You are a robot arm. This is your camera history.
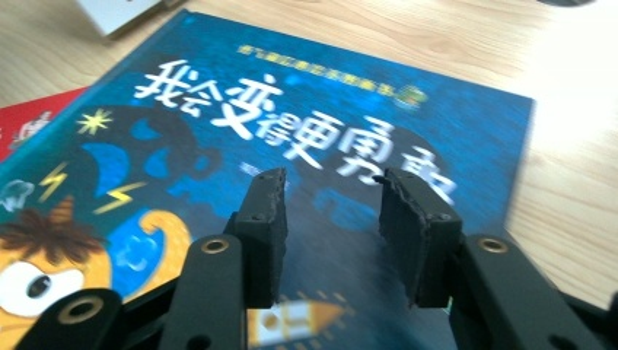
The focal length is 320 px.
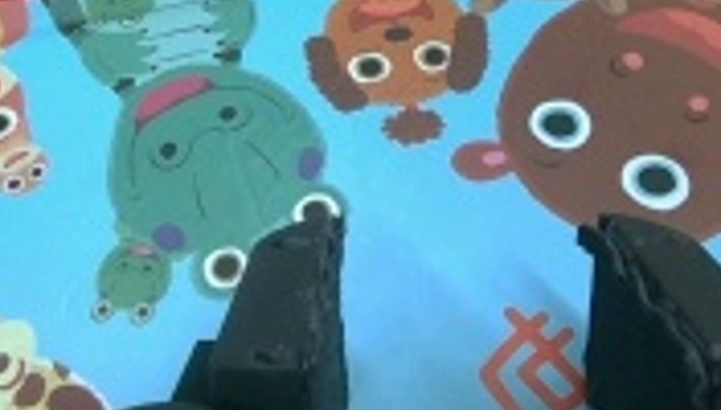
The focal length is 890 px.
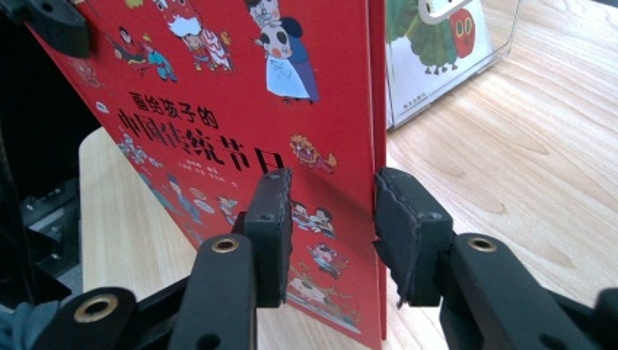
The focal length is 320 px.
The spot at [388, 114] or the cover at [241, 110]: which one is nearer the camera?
The cover at [241, 110].
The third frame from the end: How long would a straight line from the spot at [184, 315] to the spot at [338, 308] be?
2.6 inches.
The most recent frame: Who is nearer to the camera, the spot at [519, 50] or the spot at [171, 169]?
The spot at [171, 169].
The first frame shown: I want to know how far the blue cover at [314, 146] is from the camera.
5.6 inches.
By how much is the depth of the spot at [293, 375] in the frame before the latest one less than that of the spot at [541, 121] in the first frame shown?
4.2 inches.
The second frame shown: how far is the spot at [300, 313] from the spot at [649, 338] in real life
1.2 inches.
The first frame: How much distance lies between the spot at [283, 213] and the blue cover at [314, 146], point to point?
2.4 inches.
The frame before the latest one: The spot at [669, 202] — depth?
4.8 inches.
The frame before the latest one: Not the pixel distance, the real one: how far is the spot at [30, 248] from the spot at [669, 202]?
3.5 inches.
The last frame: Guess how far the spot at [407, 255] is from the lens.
3.0 inches.
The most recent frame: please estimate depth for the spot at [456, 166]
10.6 inches.
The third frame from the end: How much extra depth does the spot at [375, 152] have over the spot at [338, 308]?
1.2 inches.
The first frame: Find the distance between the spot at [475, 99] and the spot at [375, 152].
2.2 inches.
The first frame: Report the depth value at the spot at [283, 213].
3.4 inches.
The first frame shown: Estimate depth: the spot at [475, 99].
5.8 inches.
